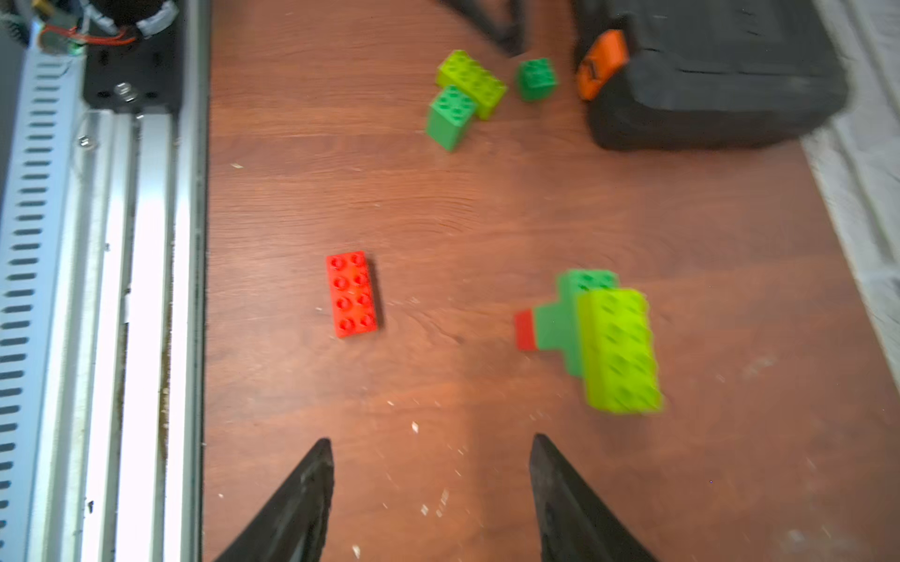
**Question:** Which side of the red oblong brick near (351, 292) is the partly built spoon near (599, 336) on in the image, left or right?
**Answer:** right

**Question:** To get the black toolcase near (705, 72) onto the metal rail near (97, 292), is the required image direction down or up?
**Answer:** down

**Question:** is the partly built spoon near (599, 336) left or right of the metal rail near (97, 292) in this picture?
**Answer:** right

